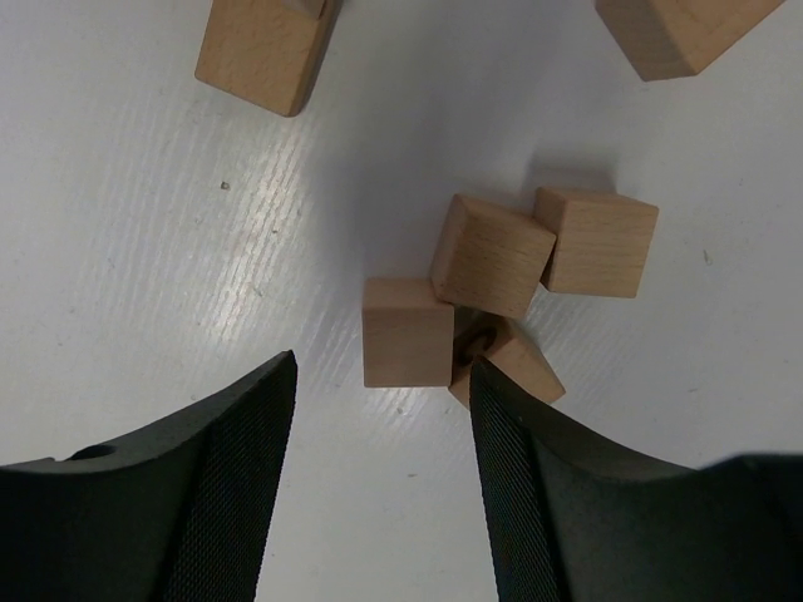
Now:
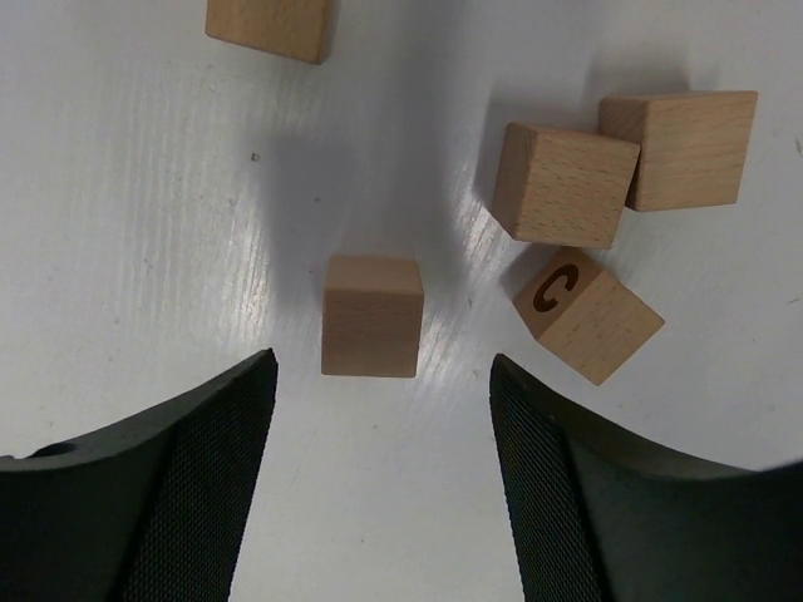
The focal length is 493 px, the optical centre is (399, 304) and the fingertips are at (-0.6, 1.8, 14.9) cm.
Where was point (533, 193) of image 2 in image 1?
[459, 261]
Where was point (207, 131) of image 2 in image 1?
[185, 156]
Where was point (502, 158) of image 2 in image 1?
[445, 223]
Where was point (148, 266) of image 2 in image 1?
[111, 265]
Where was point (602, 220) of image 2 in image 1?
[517, 293]
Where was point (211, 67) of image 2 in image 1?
[197, 102]
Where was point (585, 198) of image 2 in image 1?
[503, 273]
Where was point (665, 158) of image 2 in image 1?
[577, 250]
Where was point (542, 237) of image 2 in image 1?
[462, 300]
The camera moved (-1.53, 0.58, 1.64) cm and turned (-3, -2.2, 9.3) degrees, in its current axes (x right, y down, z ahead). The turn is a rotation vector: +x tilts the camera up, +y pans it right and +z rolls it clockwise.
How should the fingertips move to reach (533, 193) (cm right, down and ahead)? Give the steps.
Match in image 1: (459, 261)
Lens distortion: small
Without the rotation = (459, 261) rotated by (3, 2.2, -9.3) degrees = (469, 224)
Parallax in x = 469 - 533 = -64 px
Pixels from centre = 469 - 399 = 70 px
Depth = (focal length * move right - pixels from centre * move ahead) / parallax = (493 * (-1.53) - 70 * 1.64) / (-64) = (-754.29 - 114.8) / (-64) = -869.09 / (-64) = 13.6 cm
Right of the camera = (x - centre x) * depth / focal length = (533 - 399) * 13.6 / 493 = 3.7 cm
Down from the camera = (y - centre y) * depth / focal length = (193 - 304) * 13.6 / 493 = -3.1 cm
From the fingertips = (right, down, depth) - fingertips = (3.7, -3.1, 13.6) - (-0.6, 1.8, 14.9) = (4.3, -4.9, -1.3) cm
Would the fingertips close on that exact spot? no
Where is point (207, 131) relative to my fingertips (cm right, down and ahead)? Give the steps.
Match in image 1: (185, 156)
Lens distortion: small
Without the rotation = (185, 156) rotated by (3, 2.2, -9.3) degrees = (181, 166)
Parallax in y = 166 - 131 = 35 px
Pixels from centre = 166 - 304 = -138 px
Depth = (focal length * move down - pixels from centre * move ahead) / parallax = (493 * 0.58 - (-138) * 1.64) / 35 = (285.94 - (-226.32)) / 35 = 512.26 / 35 = 14.6 cm
Right of the camera = (x - centre x) * depth / focal length = (207 - 399) * 14.6 / 493 = -5.7 cm
Down from the camera = (y - centre y) * depth / focal length = (131 - 304) * 14.6 / 493 = -5.1 cm
From the fingertips = (right, down, depth) - fingertips = (-5.7, -5.1, 14.6) - (-0.6, 1.8, 14.9) = (-5.1, -6.9, -0.3) cm
Would the fingertips close on that exact spot? no
